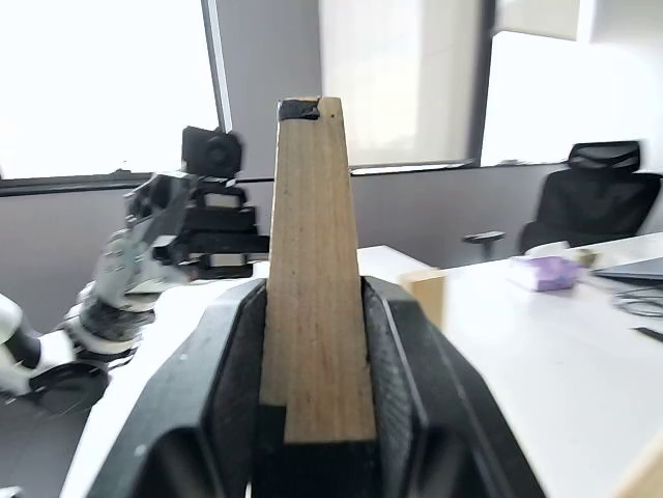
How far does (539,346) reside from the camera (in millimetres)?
528

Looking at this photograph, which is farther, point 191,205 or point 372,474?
point 191,205

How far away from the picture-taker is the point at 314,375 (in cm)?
7.5

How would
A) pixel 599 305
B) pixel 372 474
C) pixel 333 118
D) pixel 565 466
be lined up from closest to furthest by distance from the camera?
pixel 372 474, pixel 333 118, pixel 565 466, pixel 599 305

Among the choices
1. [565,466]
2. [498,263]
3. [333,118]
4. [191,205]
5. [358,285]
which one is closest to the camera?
[358,285]

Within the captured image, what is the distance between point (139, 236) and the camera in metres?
0.248

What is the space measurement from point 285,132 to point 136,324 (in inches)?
10.44

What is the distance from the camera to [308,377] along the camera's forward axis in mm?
75

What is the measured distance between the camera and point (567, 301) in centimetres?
66.8

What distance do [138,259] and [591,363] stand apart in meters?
0.621

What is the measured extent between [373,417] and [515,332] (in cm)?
60.3

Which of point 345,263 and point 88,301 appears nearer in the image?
point 345,263

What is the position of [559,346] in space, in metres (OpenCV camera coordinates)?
(0.391, 0.131, 0.526)

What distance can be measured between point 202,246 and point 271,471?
0.604 ft

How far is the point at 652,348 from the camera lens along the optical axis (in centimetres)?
50.8

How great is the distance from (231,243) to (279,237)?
14.3 cm

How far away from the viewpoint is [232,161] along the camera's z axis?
0.790ft

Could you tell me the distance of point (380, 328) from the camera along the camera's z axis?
7.0 cm

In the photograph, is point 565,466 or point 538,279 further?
point 538,279

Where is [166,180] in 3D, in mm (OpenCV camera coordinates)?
(-115, -63, 227)

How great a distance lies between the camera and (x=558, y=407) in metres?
0.405

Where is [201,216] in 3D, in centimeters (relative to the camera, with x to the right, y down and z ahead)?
(-8.9, -3.6, 22.4)
